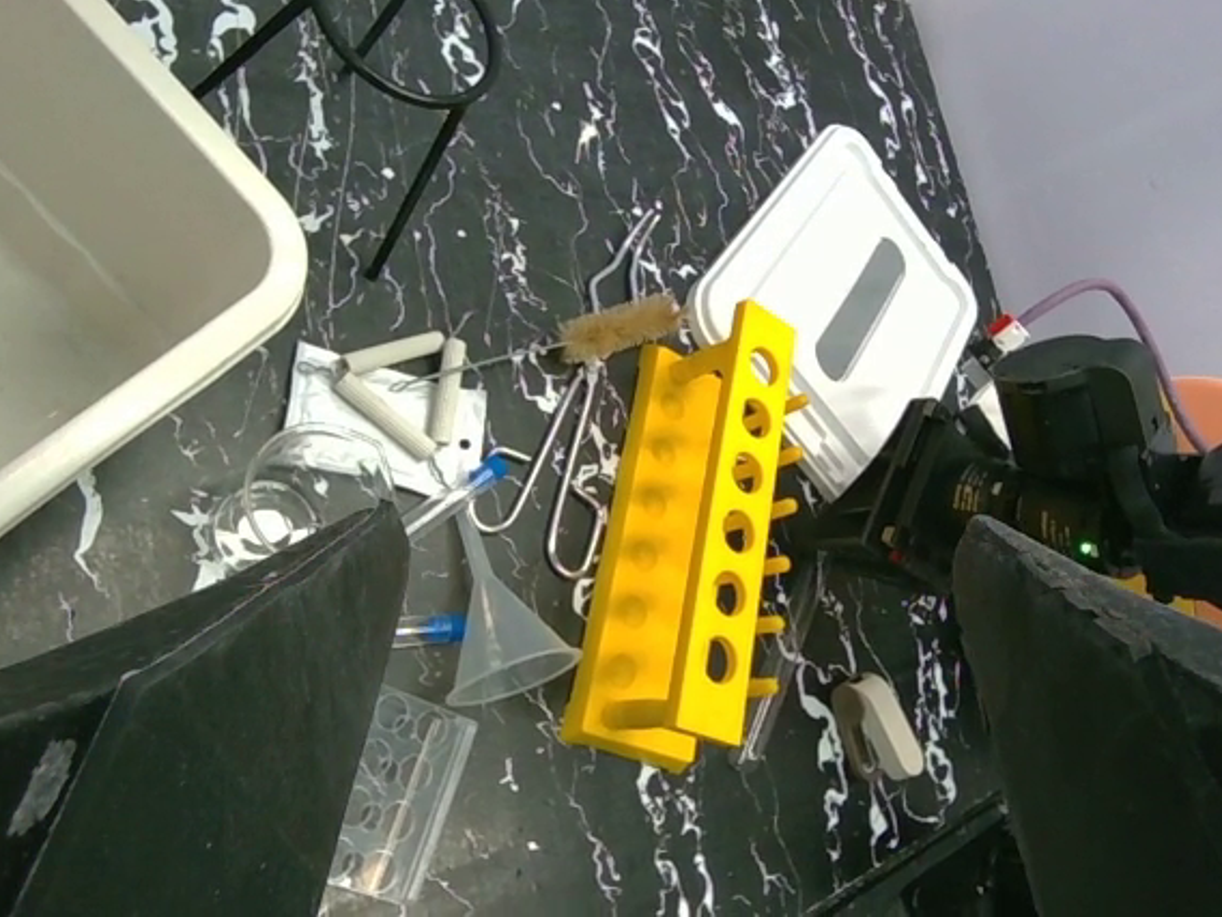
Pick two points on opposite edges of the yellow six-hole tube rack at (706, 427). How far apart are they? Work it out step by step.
Actual span ≈ 24.7 cm
Edges: (656, 764), (755, 303)
Apparent span = √((755 − 656)² + (764 − 303)²) = 472 px
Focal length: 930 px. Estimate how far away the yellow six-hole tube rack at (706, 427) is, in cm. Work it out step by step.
Distance = focal length × actual span / apparent span = 930 × 24.7 / 472 = 48.7 cm
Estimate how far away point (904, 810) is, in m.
0.612
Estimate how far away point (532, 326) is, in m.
0.525
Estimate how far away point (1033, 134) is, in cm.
88.7
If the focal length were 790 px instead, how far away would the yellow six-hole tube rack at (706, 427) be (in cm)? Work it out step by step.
Distance = focal length × actual span / apparent span = 790 × 24.7 / 472 = 41.3 cm
